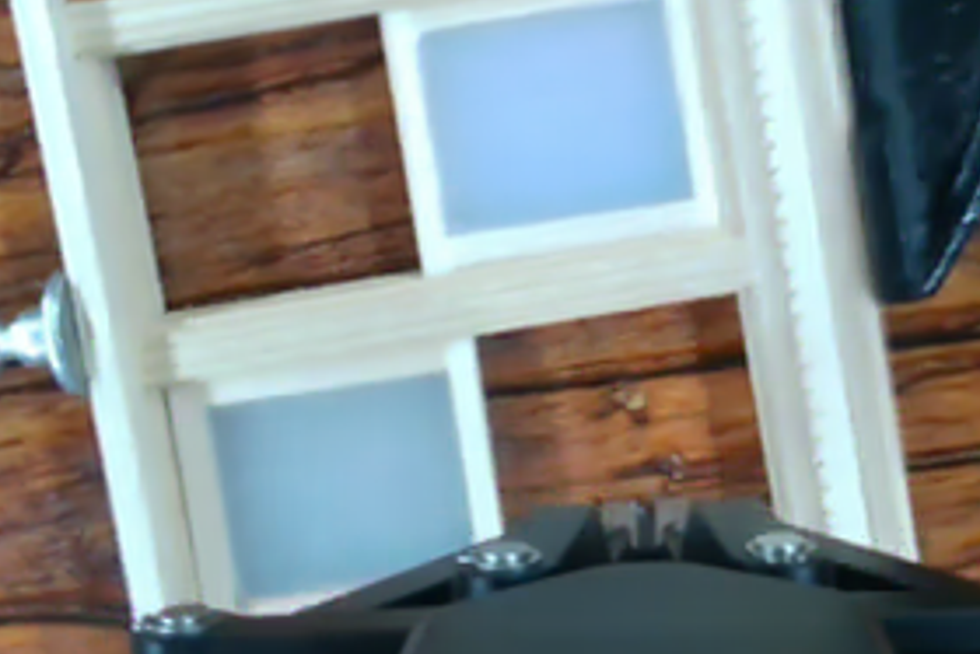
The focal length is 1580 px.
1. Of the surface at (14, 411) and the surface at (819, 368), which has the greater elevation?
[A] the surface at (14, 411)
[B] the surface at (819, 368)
B
